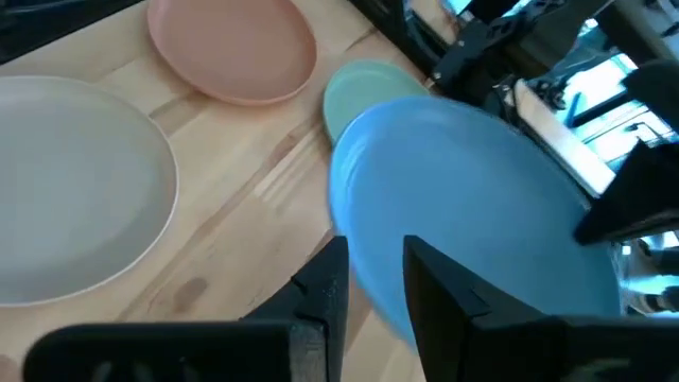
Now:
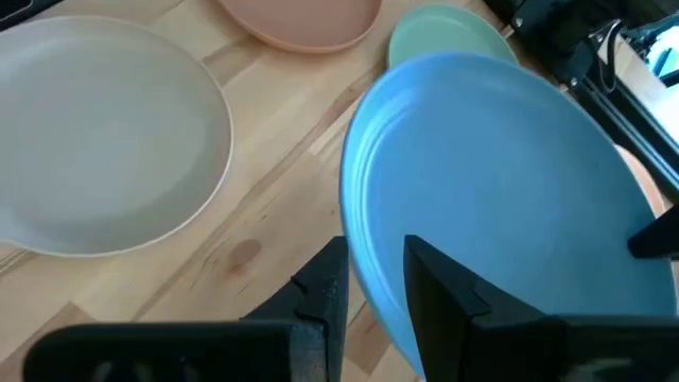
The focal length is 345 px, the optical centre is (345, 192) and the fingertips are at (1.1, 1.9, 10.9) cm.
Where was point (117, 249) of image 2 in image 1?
[58, 295]
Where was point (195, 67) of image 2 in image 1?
[142, 120]
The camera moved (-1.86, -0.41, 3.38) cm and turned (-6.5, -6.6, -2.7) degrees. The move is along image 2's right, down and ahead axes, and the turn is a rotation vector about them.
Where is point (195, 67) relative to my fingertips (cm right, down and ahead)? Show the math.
In image 1: (142, 120)
Lens distortion: small
With the camera's turn undone = (142, 120) rotated by (6.5, 6.6, 2.7) degrees = (191, 75)
Parallax in y = 75 − 67 = 8 px, too small to triangulate
Estimated depth ≈ 29.4 cm
Right of the camera ≈ -12.9 cm
Down from the camera ≈ -10.8 cm
Offset = (right, down, depth) − fingertips = (-12.9, -10.8, 29.4) − (1.1, 1.9, 10.9) = (-14.0, -12.7, 18.5) cm
Between the fingers? no
